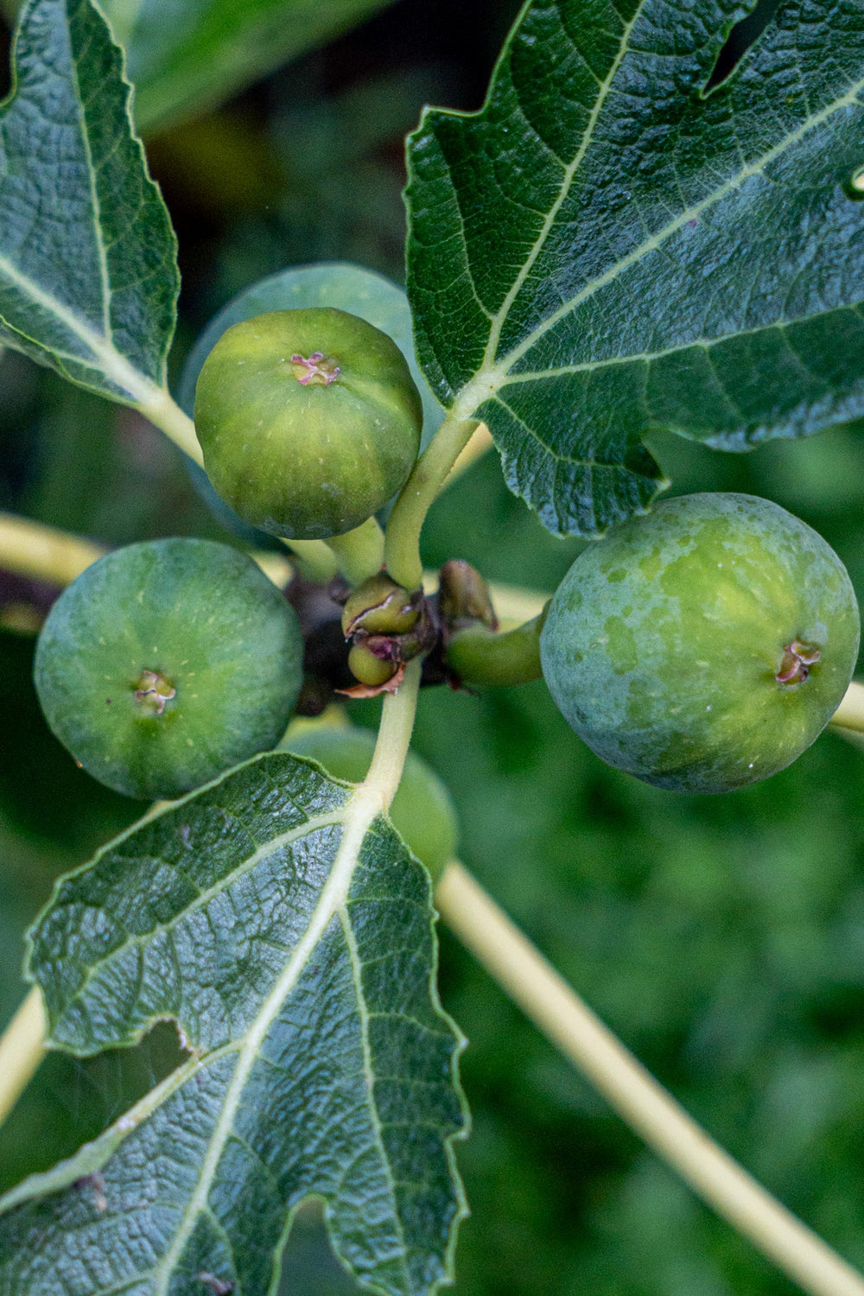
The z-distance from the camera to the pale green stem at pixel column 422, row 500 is 9 in.
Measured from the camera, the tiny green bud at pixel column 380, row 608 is 10 in away.
